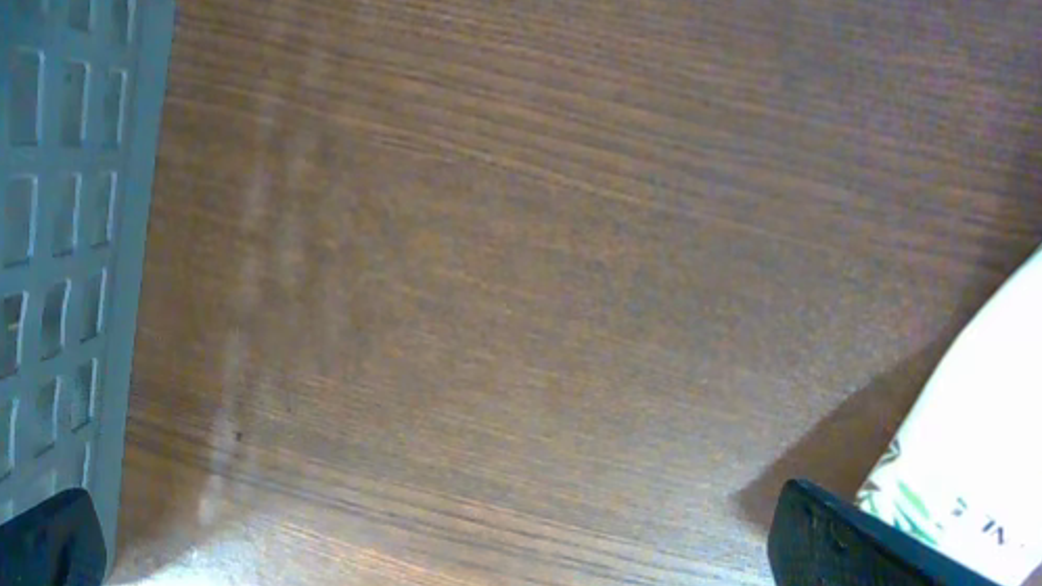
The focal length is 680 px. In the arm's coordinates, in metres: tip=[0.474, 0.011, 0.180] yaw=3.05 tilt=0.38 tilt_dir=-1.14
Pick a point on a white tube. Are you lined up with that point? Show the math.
White tube: pixel (990, 474)
Where the gripper would land: (527, 308)
Gap right in the picture ≈ 0.173 m
Gap up in the picture ≈ -0.052 m
Picture right, in the arm's axes = (cos(yaw), sin(yaw)) = (cos(3.05), sin(3.05)) = (-0.996, 0.091)
Picture up, in the arm's axes = (-sin(yaw), cos(yaw)) = (-0.091, -0.996)
Move = gap right × picture right + gap up × picture up = 0.173 × (-0.996, 0.091) + (-0.052) × (-0.091, -0.996) = (-0.168, 0.068) m
New position = tip + move = (0.474, 0.011) + (-0.168, 0.068) = (0.306, 0.079) m
Length of the move = √((-0.168)² + 0.068²) = 0.181 m
Lined up (within 0.02 m)? 0.181 ≥ 0.02, so no
